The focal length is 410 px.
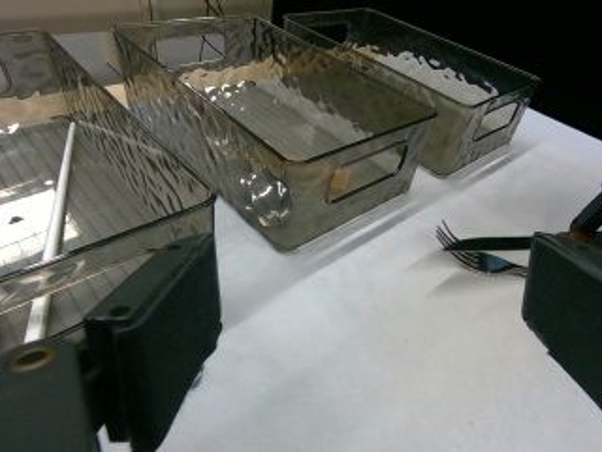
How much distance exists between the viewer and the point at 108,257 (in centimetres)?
18.6

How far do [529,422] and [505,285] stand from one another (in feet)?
0.34

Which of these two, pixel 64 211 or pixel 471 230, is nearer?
pixel 64 211

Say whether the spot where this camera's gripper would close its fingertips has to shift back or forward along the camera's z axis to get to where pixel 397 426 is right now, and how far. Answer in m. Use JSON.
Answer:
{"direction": "forward", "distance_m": 0.094}

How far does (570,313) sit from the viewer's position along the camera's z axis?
7.5 cm

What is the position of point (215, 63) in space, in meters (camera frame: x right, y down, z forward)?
(-0.093, -0.180, 0.462)

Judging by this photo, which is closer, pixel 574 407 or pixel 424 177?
pixel 574 407

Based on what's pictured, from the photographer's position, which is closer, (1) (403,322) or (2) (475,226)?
(1) (403,322)

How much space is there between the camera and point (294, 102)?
1.489 feet

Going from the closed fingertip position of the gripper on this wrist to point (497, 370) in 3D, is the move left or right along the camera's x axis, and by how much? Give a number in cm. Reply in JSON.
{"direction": "right", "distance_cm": 9.8}

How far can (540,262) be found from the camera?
0.08m

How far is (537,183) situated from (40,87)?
0.47m

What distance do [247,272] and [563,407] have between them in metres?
0.21

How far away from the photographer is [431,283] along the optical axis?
0.928 ft

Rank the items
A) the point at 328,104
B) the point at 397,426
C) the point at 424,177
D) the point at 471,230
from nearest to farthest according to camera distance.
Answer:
the point at 397,426
the point at 471,230
the point at 424,177
the point at 328,104

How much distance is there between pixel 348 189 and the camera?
346mm

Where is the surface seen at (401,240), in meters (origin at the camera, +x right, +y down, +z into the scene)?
(0.079, 0.011, 0.315)

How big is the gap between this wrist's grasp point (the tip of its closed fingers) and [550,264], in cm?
4.5

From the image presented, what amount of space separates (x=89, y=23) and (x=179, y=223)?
1485mm

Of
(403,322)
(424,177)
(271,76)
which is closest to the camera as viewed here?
(403,322)

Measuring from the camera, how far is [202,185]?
0.726ft

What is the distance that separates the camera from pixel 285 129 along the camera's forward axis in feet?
1.38

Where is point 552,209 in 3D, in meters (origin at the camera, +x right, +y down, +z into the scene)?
(0.239, -0.015, 0.365)

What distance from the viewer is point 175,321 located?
79 millimetres

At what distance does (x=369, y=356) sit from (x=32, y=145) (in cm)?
31.8

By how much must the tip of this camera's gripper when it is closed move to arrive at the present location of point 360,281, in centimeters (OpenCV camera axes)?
(2.1, 3.1, 16.6)

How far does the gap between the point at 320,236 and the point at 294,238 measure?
0.03m
